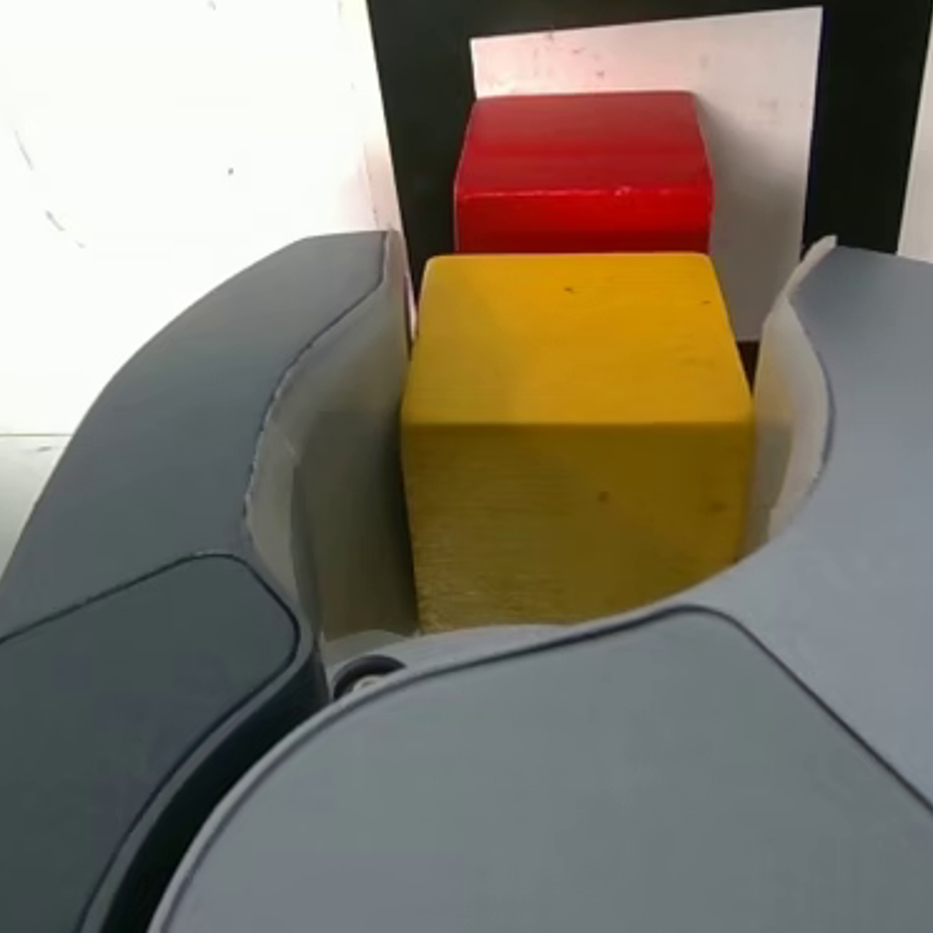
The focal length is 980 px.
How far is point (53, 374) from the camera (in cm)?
24.0
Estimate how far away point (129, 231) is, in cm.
21.3
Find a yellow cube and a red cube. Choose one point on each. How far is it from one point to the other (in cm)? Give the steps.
Yellow cube: pixel (578, 412), depth ≈ 11.1 cm
Red cube: pixel (578, 169), depth ≈ 15.6 cm
Offset across the image ≈ 3.6 cm
Depth offset = 15.6 - 11.1 = 4.5 cm
Distance = √(offset across the image² + depth offset²) = √(3.6² + 4.5²) = 5.8 cm
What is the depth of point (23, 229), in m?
0.217
